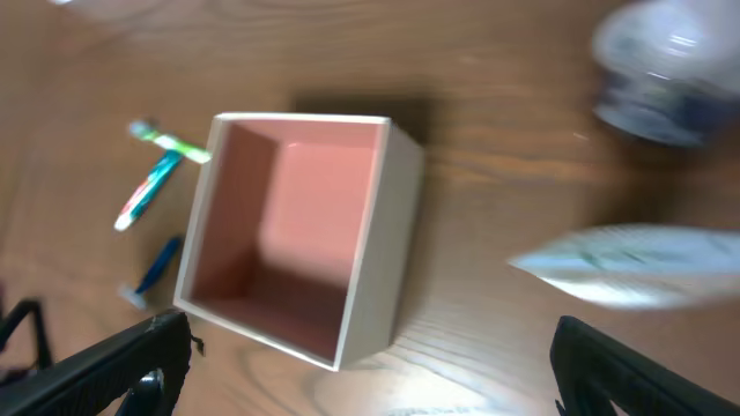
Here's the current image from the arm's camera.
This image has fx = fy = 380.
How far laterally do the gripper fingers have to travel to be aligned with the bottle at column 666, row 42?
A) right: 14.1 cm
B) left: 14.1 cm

A) right: 14.1 cm

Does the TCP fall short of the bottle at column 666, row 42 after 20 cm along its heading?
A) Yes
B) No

B) No

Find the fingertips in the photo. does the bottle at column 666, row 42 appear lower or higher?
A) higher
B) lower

A) higher

